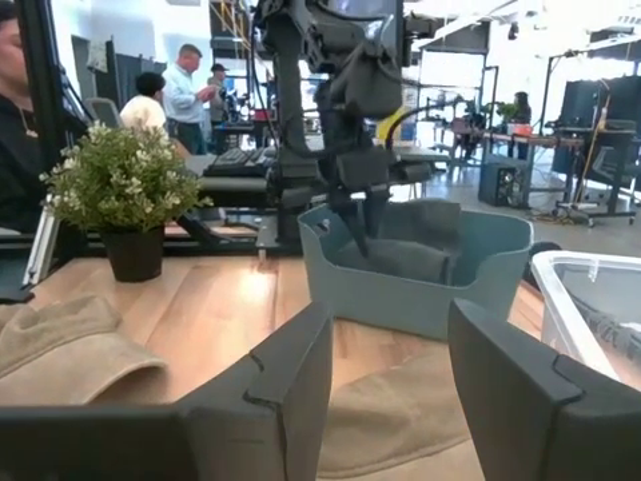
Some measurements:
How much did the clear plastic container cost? Can't tell from the photo
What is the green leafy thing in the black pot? A potted plant with small white flowers
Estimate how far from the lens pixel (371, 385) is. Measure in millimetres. 311 millimetres
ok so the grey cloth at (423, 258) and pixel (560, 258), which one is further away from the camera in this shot The grey cloth at (423, 258)
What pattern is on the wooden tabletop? Wood grain planks
